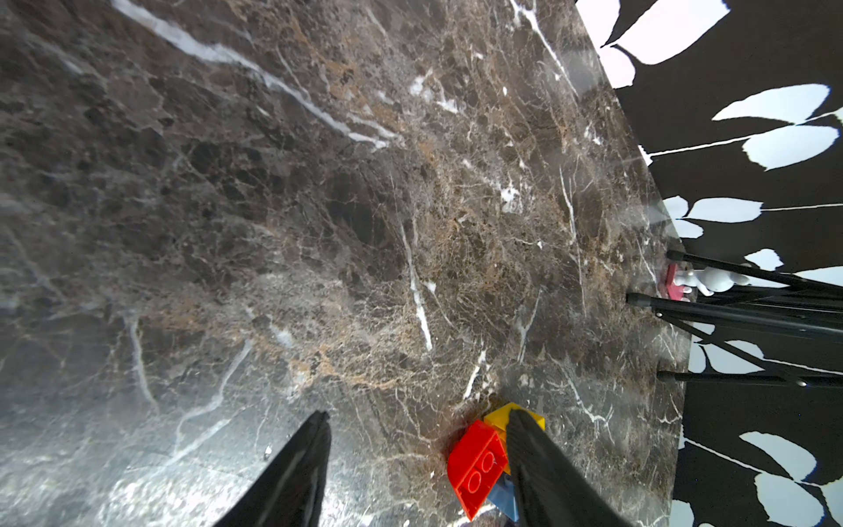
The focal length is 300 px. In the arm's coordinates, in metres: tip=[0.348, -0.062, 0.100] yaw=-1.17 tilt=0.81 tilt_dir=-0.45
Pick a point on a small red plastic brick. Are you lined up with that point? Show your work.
Small red plastic brick: at (478, 460)
Spot straight below the gripper: (319, 358)
Gap right in the picture ≈ 0.108 m
Gap up in the picture ≈ -0.083 m
Picture right, in the arm's axes = (cos(yaw), sin(yaw)) = (cos(-1.17), sin(-1.17)) = (0.390, -0.921)
Picture up, in the arm's axes = (-sin(yaw), cos(yaw)) = (0.921, 0.390)
Move = gap right * picture right + gap up * picture up = 0.108 * (0.390, -0.921) + (-0.083) * (0.921, 0.390) = (-0.034, -0.132) m
New position = tip + move = (0.348, -0.062) + (-0.034, -0.132) = (0.314, -0.194) m
Length of the move = sqrt((-0.034)^2 + (-0.132)^2) = 0.136 m
Lined up (within 0.02 m)? 0.136 >= 0.02, so no
